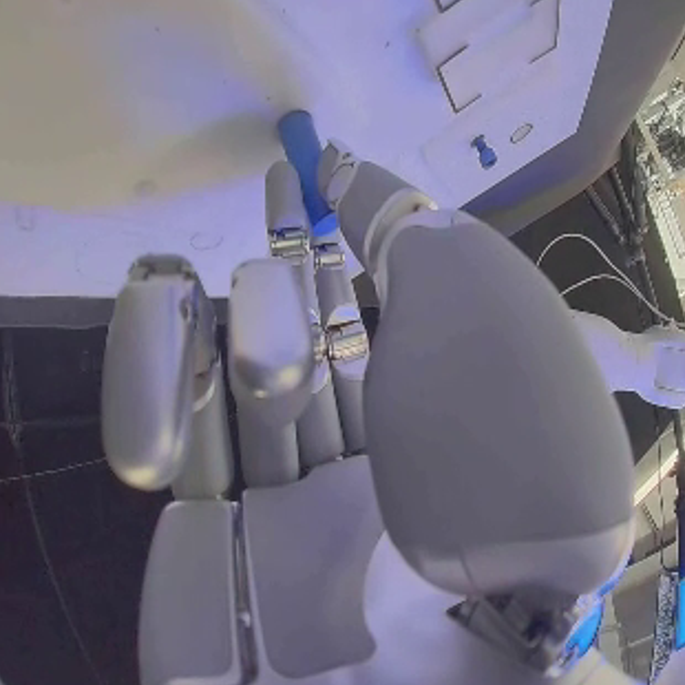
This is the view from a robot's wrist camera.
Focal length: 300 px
- Where along the depth axis is point 334,78, counting from the camera? A rough figure will do. Write numbers in words.
- One hundred sixteen millimetres.
- In this picture, how far from the camera is point 568,230? A rough figure will do. Write numbers in words.
- Five hundred fifty-five millimetres.
- Give me the range from the camera to point 314,27. A rough figure will do. Write numbers in words.
- Ninety millimetres.
- Give me the range from the camera to point 615,239. A rough figure will do. Write numbers in words.
- Four hundred ninety-six millimetres.
- Please tell me the depth of point 420,149 as seen from the camera. A rough figure will do. Write numbers in words.
- One hundred eighty-seven millimetres.
